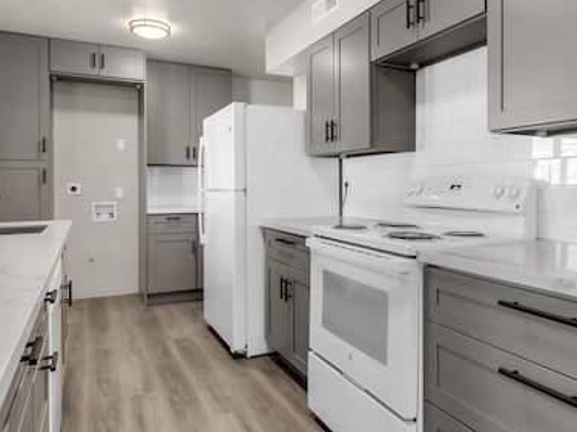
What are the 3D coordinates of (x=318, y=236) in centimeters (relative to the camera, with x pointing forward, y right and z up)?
(238, 15, -10)

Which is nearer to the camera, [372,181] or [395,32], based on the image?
[395,32]

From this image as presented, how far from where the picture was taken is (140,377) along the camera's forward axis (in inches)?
117

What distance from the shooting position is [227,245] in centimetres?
332

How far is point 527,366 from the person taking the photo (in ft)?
4.47

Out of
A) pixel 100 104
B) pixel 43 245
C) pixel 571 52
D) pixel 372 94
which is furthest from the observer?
pixel 100 104

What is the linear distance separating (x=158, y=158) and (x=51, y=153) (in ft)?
3.17

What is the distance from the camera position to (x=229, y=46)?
435cm

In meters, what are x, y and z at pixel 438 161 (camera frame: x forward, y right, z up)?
(2.49, 0.81, 0.30)

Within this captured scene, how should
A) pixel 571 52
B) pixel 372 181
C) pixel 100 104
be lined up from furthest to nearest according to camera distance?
pixel 100 104 > pixel 372 181 > pixel 571 52

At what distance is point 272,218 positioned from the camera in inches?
129

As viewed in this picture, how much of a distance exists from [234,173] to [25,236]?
1.28 meters

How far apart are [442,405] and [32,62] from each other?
4.28 meters

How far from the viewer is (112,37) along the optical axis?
4187 mm

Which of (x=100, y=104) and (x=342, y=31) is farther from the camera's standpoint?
(x=100, y=104)

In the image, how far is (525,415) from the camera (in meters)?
1.37

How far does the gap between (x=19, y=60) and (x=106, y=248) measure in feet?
6.44

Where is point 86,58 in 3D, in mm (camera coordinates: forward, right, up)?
(4357, -1876, 1476)

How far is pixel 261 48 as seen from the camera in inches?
173

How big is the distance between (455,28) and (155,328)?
3205 millimetres

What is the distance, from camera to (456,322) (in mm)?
1616

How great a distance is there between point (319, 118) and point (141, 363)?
2.01 meters

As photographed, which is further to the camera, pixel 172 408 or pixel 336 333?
pixel 172 408
